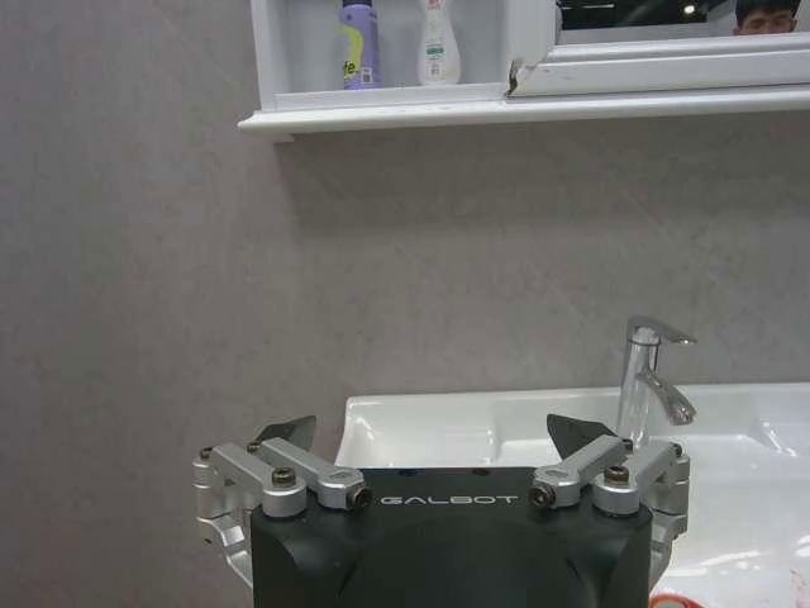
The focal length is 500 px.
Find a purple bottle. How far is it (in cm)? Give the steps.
Pixel: (361, 56)
Edges: (344, 45), (378, 43)
Size in pixels = sqrt((378 - 344)^2 + (45 - 43)^2) = 34 px
True size ≈ 3.9 cm
Distance from the camera = focal length * true size / size in pixels = 500 * 3.9 / 34 = 57.4 cm
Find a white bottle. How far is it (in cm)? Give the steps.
Pixel: (439, 60)
Edges: (422, 42), (456, 42)
Size in pixels = 456 - 422 = 34 px
True size ≈ 3.7 cm
Distance from the camera = focal length * true size / size in pixels = 500 * 3.7 / 34 = 54.4 cm
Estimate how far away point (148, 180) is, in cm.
66.4
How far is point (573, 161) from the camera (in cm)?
64.1
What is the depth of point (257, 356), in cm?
72.2
